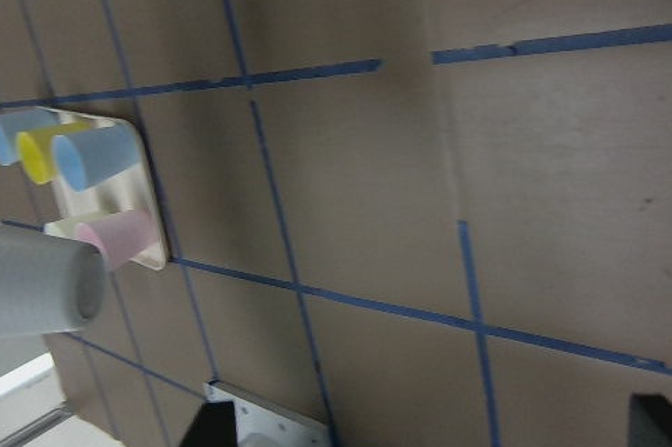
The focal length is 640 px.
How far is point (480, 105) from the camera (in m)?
0.484
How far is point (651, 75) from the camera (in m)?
0.396
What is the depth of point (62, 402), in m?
1.478
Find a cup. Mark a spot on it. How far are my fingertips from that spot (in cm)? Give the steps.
Where the fingertips would meet: at (428, 411), depth ≈ 16.0 cm
Cup: at (89, 156), depth ≈ 78.4 cm
Ahead = object depth − fingertip depth = 78.4 − 16.0 = 62.4 cm
Right of the fingertips ≈ -36.9 cm
Down from the fingertips ≈ -8.7 cm
Total distance = √(ahead² + right² + down²) = √(62.4² + (-36.9)² + (-8.7)²) = 73.0 cm
